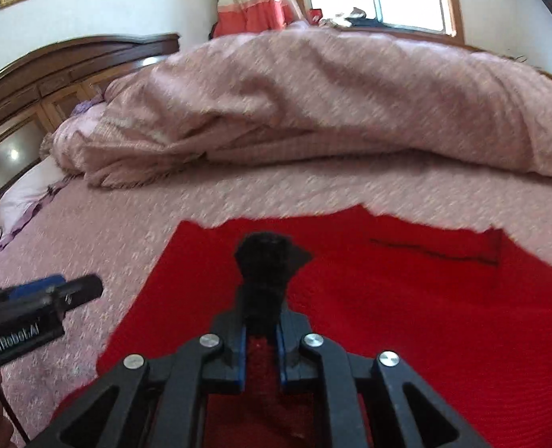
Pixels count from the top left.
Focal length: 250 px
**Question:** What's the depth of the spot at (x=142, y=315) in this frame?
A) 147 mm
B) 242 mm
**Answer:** A) 147 mm

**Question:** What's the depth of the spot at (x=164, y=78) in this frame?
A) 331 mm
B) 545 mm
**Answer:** A) 331 mm

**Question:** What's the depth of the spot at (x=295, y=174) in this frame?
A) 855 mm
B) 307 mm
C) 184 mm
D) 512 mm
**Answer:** B) 307 mm

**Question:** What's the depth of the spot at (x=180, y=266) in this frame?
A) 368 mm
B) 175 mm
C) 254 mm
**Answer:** B) 175 mm

